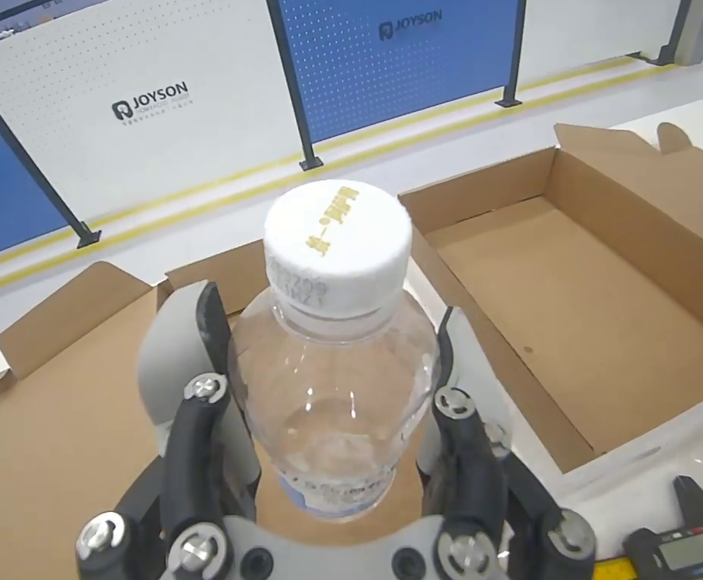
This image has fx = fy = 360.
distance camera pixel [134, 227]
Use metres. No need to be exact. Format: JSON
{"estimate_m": 2.1}

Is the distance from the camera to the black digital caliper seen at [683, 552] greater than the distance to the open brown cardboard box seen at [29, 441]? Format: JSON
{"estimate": false}

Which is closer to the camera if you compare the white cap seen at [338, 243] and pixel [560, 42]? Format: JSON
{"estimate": "white cap seen at [338, 243]"}

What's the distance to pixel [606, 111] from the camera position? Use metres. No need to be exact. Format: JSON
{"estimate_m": 2.4}

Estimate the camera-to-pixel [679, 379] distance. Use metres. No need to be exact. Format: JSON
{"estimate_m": 0.3}

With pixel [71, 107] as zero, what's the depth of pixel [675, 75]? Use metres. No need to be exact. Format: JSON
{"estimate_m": 0.9}

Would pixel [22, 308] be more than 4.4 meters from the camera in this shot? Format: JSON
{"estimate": false}

